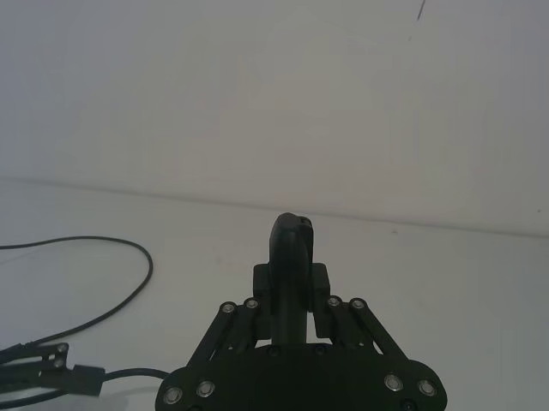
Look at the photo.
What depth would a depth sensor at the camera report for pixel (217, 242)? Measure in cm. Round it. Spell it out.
Forty-nine centimetres.
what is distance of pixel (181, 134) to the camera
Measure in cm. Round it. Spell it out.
Sixty-one centimetres.
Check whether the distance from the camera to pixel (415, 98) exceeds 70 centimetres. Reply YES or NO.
NO.
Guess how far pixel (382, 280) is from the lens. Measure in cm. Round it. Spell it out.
Forty-five centimetres.
